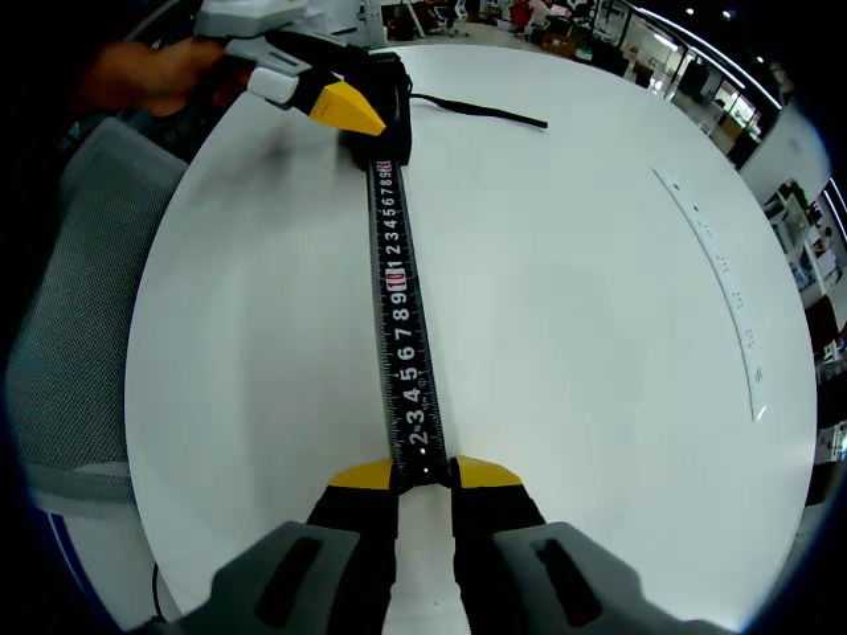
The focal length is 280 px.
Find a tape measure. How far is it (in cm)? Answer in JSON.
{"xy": [413, 417], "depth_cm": 11.4}
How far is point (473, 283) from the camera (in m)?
0.15
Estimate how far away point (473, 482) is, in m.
0.09
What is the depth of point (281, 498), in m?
0.12
